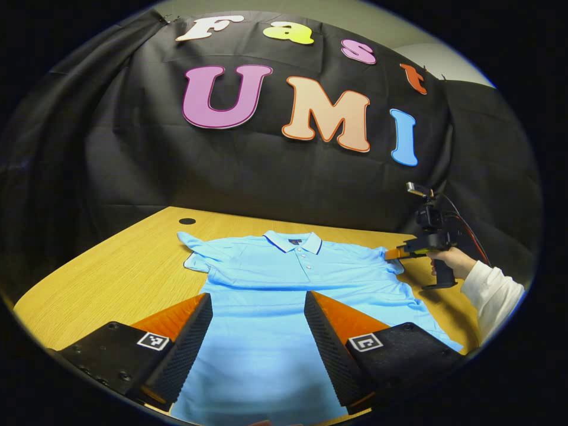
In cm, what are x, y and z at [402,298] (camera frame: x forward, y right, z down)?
(27.4, 23.1, 17.9)

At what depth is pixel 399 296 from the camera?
284 millimetres

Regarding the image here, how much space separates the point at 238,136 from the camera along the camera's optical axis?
57.7cm

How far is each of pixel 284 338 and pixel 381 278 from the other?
0.925ft

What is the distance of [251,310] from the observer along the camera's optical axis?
0.23 m

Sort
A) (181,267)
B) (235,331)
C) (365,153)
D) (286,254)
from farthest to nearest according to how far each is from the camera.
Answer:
(365,153)
(286,254)
(181,267)
(235,331)

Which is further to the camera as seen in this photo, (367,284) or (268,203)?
(268,203)

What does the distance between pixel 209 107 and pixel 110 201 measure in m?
0.58

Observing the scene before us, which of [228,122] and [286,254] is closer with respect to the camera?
[286,254]

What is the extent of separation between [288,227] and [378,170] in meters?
0.43

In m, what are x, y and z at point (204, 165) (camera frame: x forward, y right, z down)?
(0.597, -0.272, -0.189)

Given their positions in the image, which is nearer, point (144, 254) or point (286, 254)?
point (144, 254)

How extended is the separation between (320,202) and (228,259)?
42.0 cm

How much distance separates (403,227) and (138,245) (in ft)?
3.15

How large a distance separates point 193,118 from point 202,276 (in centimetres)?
58.3

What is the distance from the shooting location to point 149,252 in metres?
0.32

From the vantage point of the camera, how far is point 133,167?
0.55m

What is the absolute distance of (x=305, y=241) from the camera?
531mm

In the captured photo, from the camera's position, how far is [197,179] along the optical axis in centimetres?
61.0

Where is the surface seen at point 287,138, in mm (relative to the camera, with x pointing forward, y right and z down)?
(595, 18, -287)

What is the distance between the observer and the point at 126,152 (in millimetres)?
517

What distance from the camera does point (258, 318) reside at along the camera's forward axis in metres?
0.22

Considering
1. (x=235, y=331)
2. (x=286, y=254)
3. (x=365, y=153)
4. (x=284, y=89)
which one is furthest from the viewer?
(x=365, y=153)
